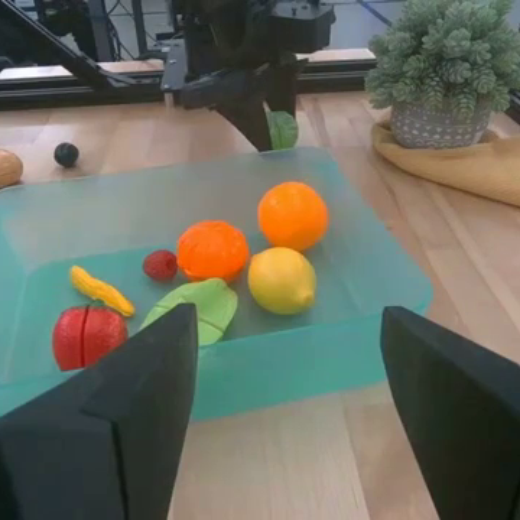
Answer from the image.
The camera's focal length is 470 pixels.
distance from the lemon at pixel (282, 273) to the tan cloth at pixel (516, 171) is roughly 10.3 in
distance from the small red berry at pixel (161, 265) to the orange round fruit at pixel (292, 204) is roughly 4.2 in
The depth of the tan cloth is 16.3 in.
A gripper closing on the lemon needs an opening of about 1.7 in.
